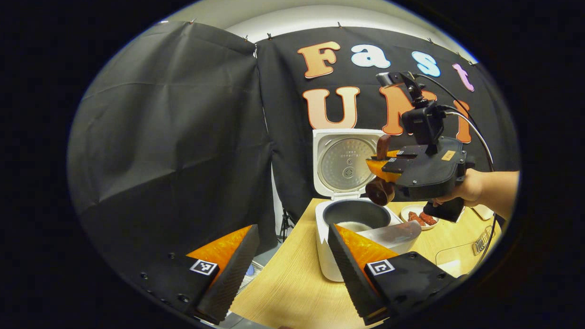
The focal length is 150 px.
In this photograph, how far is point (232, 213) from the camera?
735 mm

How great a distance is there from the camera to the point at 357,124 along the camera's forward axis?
29.46 inches

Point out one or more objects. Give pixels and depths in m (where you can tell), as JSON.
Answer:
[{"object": "small white plate", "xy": [419, 217]}, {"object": "white rice cooker", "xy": [326, 253], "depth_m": 0.266}, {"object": "table", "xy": [292, 292]}]

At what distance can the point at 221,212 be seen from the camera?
673mm

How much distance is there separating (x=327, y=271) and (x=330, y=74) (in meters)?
1.005

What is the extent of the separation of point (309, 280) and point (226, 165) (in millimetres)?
663

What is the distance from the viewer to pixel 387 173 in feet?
0.672

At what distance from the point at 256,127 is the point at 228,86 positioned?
0.342 meters

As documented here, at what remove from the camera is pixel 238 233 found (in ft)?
0.397

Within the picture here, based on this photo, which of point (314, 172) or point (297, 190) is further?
point (297, 190)

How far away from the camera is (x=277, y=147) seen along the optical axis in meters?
1.013

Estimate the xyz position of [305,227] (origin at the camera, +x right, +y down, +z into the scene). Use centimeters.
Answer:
(5.4, 28.8, 55.7)

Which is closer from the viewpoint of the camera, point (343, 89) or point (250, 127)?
point (343, 89)

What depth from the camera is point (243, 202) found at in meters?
0.813

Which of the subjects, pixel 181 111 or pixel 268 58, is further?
pixel 268 58

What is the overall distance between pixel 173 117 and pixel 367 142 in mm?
712

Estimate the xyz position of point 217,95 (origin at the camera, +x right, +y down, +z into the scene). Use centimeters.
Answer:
(-37.6, -39.0, 61.6)

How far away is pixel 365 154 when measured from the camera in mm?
427
